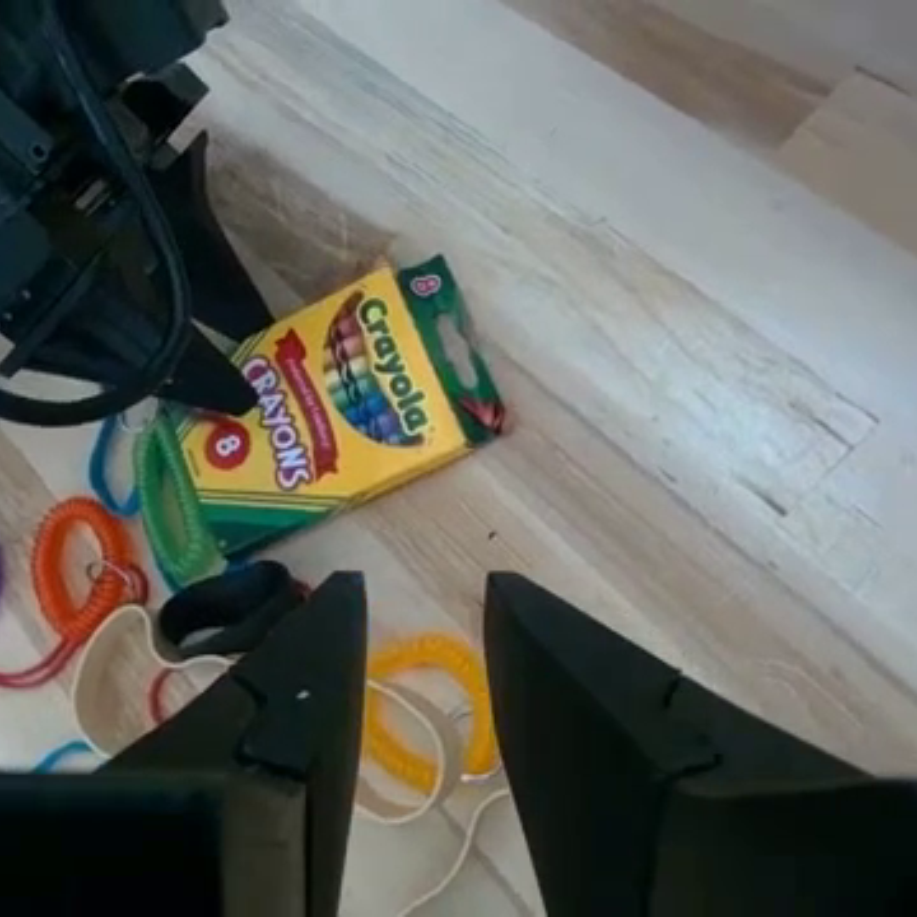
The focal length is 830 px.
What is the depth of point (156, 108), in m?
0.295
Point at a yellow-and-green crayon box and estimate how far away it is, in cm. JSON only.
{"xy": [378, 408], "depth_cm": 28.2}
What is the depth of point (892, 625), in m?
0.226
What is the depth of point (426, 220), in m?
0.303
